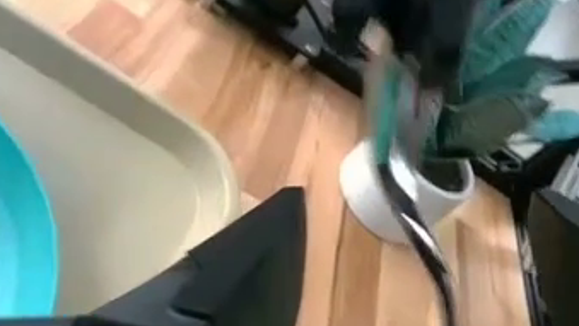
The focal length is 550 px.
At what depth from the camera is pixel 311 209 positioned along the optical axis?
463 millimetres

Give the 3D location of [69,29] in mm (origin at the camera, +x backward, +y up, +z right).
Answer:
(-435, 100, -161)

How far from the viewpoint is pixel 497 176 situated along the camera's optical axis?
2.062ft

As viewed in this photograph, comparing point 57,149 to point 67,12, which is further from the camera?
point 67,12

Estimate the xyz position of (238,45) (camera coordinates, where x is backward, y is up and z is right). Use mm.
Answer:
(-540, 114, -48)

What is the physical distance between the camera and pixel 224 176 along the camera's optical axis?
0.406 m

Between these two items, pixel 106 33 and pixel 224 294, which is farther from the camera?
pixel 106 33

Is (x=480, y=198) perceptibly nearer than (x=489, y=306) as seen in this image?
No

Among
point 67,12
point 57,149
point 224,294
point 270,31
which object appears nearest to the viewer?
point 224,294

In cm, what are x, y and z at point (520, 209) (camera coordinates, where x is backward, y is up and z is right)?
(-63.3, -5.6, 27.5)

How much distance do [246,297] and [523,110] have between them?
326mm

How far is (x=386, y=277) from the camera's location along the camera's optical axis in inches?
18.18

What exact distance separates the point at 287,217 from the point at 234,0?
48.5 centimetres

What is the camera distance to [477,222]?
1.893 feet

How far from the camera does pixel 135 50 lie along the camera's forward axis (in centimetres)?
46.1

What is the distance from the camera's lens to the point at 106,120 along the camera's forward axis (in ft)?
1.318

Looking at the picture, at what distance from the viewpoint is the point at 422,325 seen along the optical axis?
45.1cm

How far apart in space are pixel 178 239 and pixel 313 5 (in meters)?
0.301

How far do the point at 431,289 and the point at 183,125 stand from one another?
0.253 meters

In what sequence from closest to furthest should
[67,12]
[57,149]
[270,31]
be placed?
[57,149], [67,12], [270,31]

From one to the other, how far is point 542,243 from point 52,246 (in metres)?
0.256

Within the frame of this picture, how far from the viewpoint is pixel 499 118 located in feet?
1.204

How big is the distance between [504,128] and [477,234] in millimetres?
222
